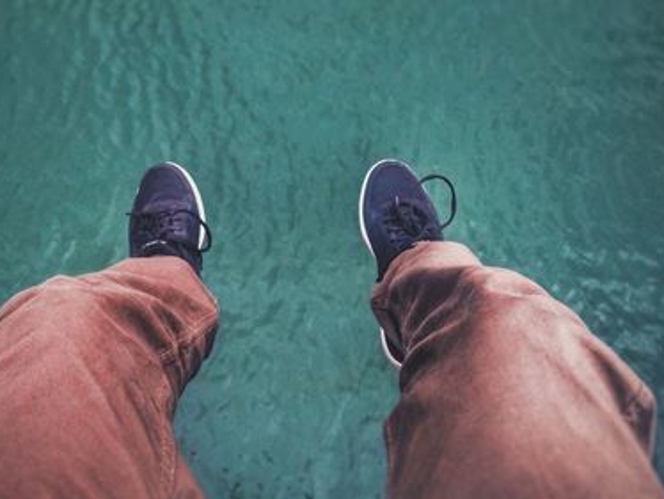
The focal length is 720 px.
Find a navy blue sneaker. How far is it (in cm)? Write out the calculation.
Position in the image: (398, 222)
Edges: (391, 361), (402, 162)
Size in pixels = √((402 - 391)² + (361 - 162)²) = 199 px
Real size ≈ 27.3 cm
Distance from the camera = focal length × real size / size in pixels = 720 × 27.3 / 199 = 98.8 cm
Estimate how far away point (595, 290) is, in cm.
97.3
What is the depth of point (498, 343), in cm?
57.6
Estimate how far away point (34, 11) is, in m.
1.159
